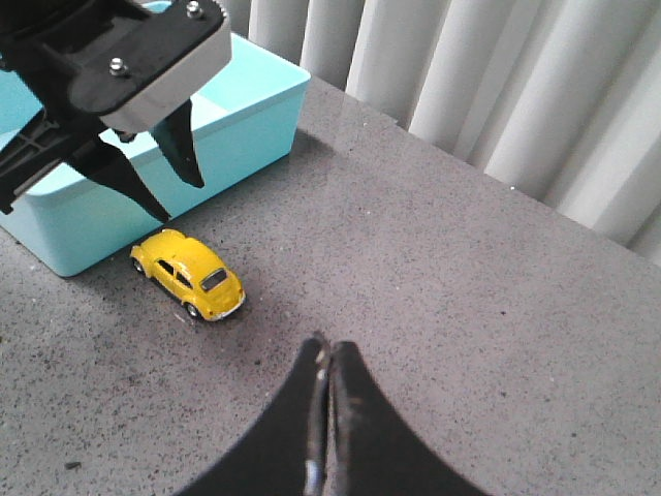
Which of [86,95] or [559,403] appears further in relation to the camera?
[559,403]

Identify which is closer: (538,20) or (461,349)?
(461,349)

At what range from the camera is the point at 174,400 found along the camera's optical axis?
368 mm

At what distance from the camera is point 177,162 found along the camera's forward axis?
0.347 metres

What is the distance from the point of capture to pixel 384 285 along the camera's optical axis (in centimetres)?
48.4

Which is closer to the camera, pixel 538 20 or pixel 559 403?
pixel 559 403

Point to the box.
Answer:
(239, 103)

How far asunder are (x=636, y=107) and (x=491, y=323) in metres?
0.290

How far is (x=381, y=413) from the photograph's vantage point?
0.265 feet

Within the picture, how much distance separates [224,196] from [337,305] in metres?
0.178

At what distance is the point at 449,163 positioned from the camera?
2.165ft

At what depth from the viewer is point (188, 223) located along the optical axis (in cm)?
50.1

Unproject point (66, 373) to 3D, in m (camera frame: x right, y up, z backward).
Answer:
(-0.193, -0.098, -0.368)

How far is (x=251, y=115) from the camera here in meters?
0.496

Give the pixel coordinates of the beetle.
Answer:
[188,273]

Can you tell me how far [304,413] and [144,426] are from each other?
315mm

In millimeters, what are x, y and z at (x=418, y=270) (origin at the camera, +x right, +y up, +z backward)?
(85, -33, -509)

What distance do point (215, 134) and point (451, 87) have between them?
1.084 ft

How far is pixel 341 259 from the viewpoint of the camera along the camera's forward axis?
0.500 meters
